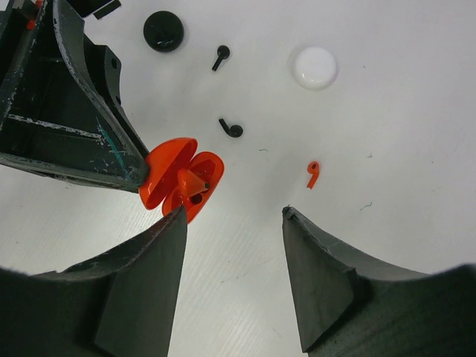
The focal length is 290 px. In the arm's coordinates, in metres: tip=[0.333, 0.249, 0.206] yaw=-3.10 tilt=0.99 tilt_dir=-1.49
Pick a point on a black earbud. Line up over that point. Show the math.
Black earbud: at (235, 132)
Where the gripper would land: (245, 210)
Offset right in the picture: about -0.011 m
Offset up in the picture: about 0.091 m
Picture right, in the arm's axes = (cos(yaw), sin(yaw)) = (cos(-3.10), sin(-3.10)) = (-0.999, -0.042)
Picture up, in the arm's axes = (-sin(yaw), cos(yaw)) = (0.042, -0.999)
Move = offset right * picture right + offset up * picture up = -0.011 * (-0.999, -0.042) + 0.091 * (0.042, -0.999) = (0.015, -0.090) m
New position = tip + move = (0.333, 0.249) + (0.015, -0.090) = (0.348, 0.159) m
Distance to move = sqrt(0.015^2 + (-0.090)^2) = 0.091 m
Already lined up (within 0.02 m)? 0.091 >= 0.02, so no
